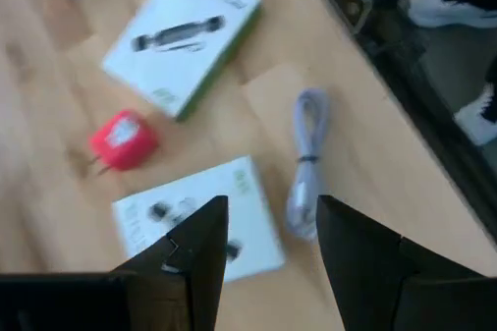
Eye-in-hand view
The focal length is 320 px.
<question>Is the white box at column 187, row 27 on the gripper's right or left side?</question>
<answer>Left.</answer>
<question>How far in front of the tool tip does the white box at column 187, row 27 sit along the gripper's axis, ignoring sideways offset? Round it. Spell it out.</question>
<answer>Nineteen centimetres.</answer>
<question>How far vertically does the white box at column 187, row 27 sit from the gripper's forward line, in the gripper's own frame? Round it. Spell it out.</question>
<answer>Up seven centimetres.</answer>
